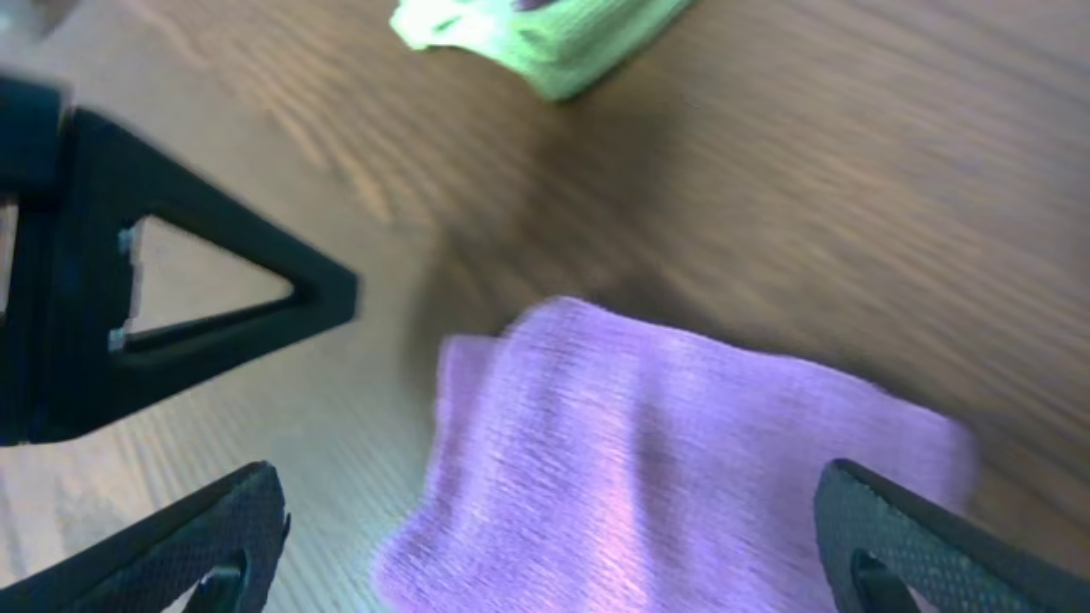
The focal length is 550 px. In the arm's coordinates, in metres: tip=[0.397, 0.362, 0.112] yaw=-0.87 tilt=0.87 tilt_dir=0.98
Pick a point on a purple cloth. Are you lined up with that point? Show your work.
Purple cloth: pixel (637, 440)
Spot straight below the gripper: (617, 519)
Offset right in the picture ≈ 0.007 m
Offset up in the picture ≈ 0.023 m
Picture right, in the arm's axes = (cos(yaw), sin(yaw)) = (cos(-0.87), sin(-0.87)) = (0.645, -0.764)
Picture up, in the arm's axes = (-sin(yaw), cos(yaw)) = (0.764, 0.645)
Move = offset right × picture right + offset up × picture up = 0.007 × (0.645, -0.764) + 0.023 × (0.764, 0.645) = (0.022, 0.009) m
New position = tip + move = (0.397, 0.362) + (0.022, 0.009) = (0.419, 0.371) m
Distance to move = √(0.022² + 0.009²) = 0.024 m
Lined up (within 0.02 m)? 0.024 ≥ 0.02, so no
